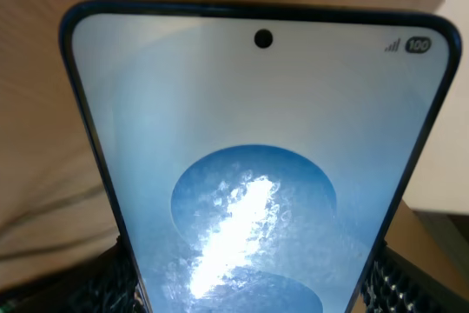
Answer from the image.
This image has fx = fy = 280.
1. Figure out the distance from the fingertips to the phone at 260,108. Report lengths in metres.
0.054
